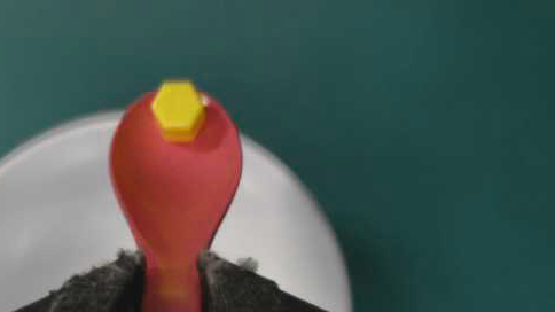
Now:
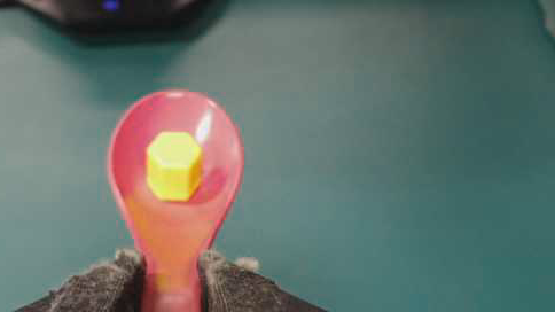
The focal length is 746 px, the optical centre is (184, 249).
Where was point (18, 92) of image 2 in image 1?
out of view
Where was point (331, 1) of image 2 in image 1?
out of view
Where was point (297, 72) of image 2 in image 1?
out of view
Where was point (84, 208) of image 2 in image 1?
[31, 17]
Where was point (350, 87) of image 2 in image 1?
out of view
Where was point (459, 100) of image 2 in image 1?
out of view
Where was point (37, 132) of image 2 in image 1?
out of view
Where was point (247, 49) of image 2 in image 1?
out of view
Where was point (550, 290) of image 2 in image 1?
out of view
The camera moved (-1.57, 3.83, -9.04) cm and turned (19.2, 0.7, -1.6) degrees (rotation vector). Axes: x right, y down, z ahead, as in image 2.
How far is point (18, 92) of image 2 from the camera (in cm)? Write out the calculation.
Match in image 1: out of view, so can't triangulate
Depth by eye: about 56.5 cm
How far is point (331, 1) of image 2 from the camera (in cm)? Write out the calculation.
Match in image 1: out of view, so can't triangulate
Depth by eye: about 64.2 cm
